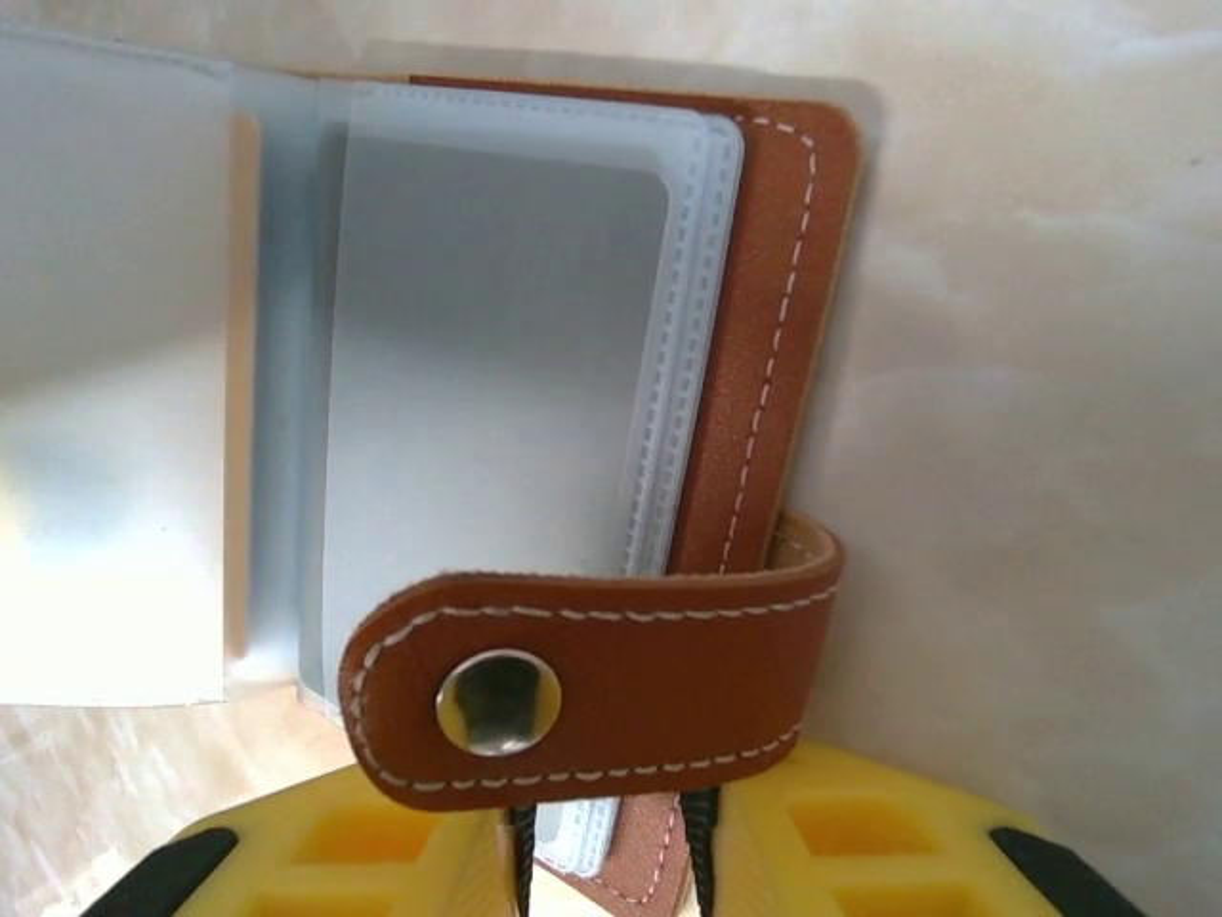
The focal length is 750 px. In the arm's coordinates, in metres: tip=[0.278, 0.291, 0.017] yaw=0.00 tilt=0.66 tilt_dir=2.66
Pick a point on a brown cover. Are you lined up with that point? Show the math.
Brown cover: pixel (764, 344)
Spot straight below the gripper: (645, 727)
Error right in the picture: about 0.018 m
Error up in the picture: about 0.050 m
Picture right, in the arm's axes = (cos(yaw), sin(yaw)) = (cos(0.00), sin(0.00)) = (1.000, 0.000)
Picture up, in the arm's axes = (-sin(yaw), cos(yaw)) = (0.000, 1.000)
Move = error right * picture right + error up * picture up = 0.018 * (1.000, 0.000) + 0.050 * (0.000, 1.000) = (0.018, 0.050) m
Goal = tip + move = (0.278, 0.291) + (0.018, 0.050) = (0.296, 0.341) m
Distance to move = sqrt(0.018^2 + 0.050^2) = 0.053 m
Lined up (within 0.02 m)? 0.053 >= 0.02, so no
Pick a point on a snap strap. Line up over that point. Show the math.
Snap strap: pixel (592, 688)
Spot straight below the gripper: (645, 727)
Error right in the picture: about 0.014 m, after correcting for the viewing angle (in raw pixels, the point is left of the landing spot)
Error up in the picture: about 0.023 m
Picture right, in the arm's axes = (cos(yaw), sin(yaw)) = (cos(0.00), sin(0.00)) = (1.000, 0.000)
Picture up, in the arm's axes = (-sin(yaw), cos(yaw)) = (0.000, 1.000)
Move = error right * picture right + error up * picture up = 0.014 * (1.000, 0.000) + 0.023 * (0.000, 1.000) = (0.014, 0.023) m
Goal = tip + move = (0.278, 0.291) + (0.014, 0.023) = (0.292, 0.314) m
Distance to move = sqrt(0.014^2 + 0.023^2) = 0.027 m
Lined up already (within 0.02 m)? 0.027 >= 0.02, so no
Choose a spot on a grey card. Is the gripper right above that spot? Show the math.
Grey card: pixel (487, 421)
Spot straight below the gripper: (645, 727)
Error right in the picture: about -0.015 m
Error up in the picture: about 0.041 m
Picture right, in the arm's axes = (cos(yaw), sin(yaw)) = (cos(0.00), sin(0.00)) = (1.000, 0.000)
Picture up, in the arm's axes = (-sin(yaw), cos(yaw)) = (0.000, 1.000)
Move = error right * picture right + error up * picture up = -0.015 * (1.000, 0.000) + 0.041 * (0.000, 1.000) = (-0.015, 0.041) m
Goal = tip + move = (0.278, 0.291) + (-0.015, 0.041) = (0.263, 0.332) m
Distance to move = sqrt((-0.015)^2 + 0.041^2) = 0.044 m
Lined up (within 0.02 m)? 0.044 >= 0.02, so no
